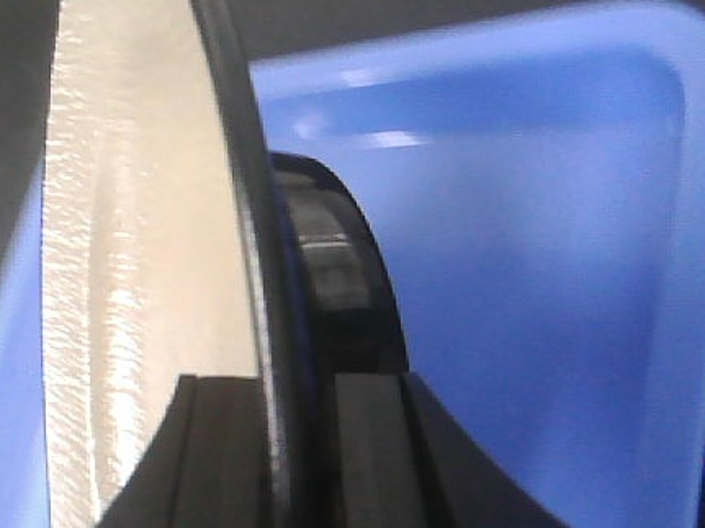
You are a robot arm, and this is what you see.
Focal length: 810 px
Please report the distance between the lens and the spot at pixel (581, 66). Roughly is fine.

Depth: 25 centimeters.

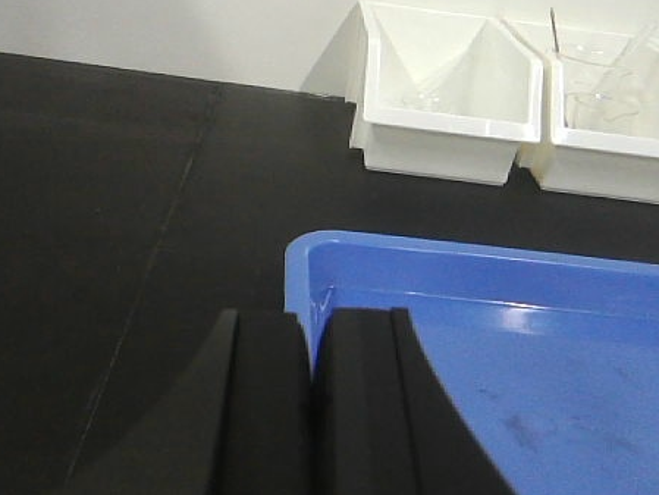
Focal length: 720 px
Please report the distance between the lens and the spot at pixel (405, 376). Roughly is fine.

Depth: 10 centimeters.

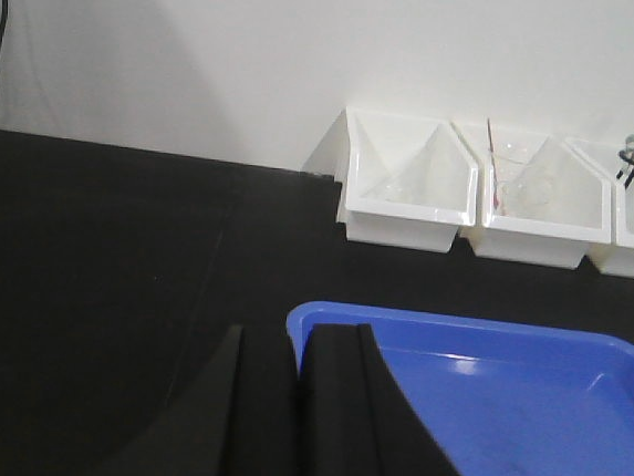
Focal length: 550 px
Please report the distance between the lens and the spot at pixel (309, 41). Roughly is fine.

Depth: 76 centimeters.

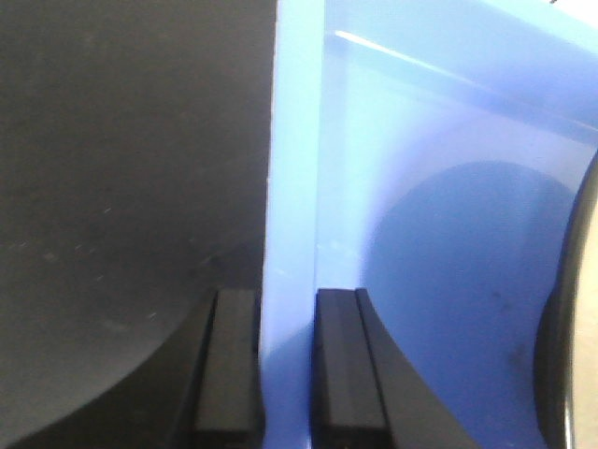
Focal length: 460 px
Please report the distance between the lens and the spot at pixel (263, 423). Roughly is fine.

Depth: 9 centimeters.

